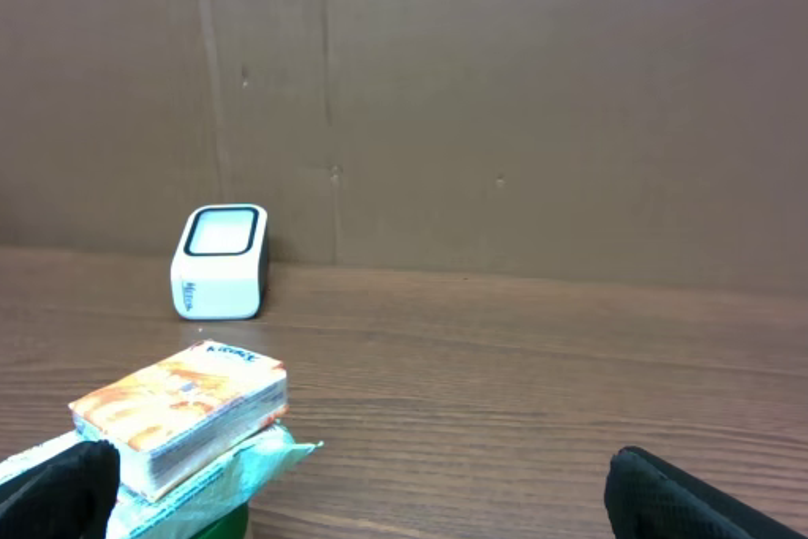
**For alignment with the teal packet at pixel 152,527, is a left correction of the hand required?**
Yes

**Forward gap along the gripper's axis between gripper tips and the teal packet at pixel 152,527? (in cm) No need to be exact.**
6 centimeters in the pointing direction.

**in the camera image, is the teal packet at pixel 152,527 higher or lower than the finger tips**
In the camera image, the teal packet at pixel 152,527 appears lower than the finger tips.

